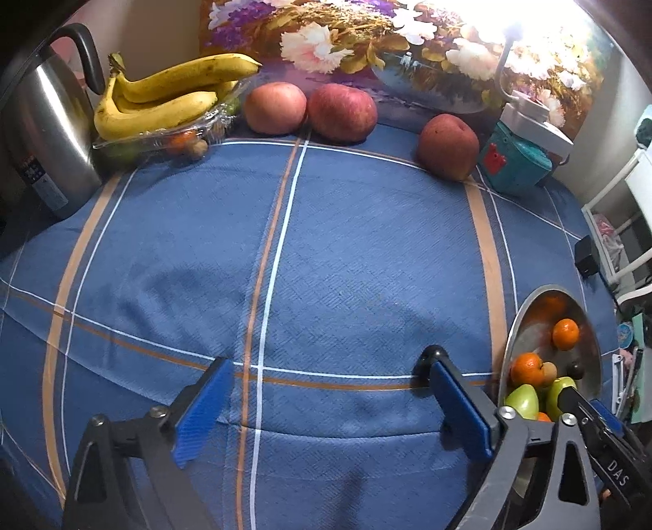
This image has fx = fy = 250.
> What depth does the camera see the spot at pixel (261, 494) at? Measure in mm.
about 125 mm
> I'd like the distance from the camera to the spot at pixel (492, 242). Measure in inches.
about 9.1 in
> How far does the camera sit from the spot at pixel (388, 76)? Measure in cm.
about 22.5 cm
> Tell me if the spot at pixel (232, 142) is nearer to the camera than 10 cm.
nope
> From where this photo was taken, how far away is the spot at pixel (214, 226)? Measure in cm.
about 19.5 cm
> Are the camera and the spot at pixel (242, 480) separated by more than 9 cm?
yep
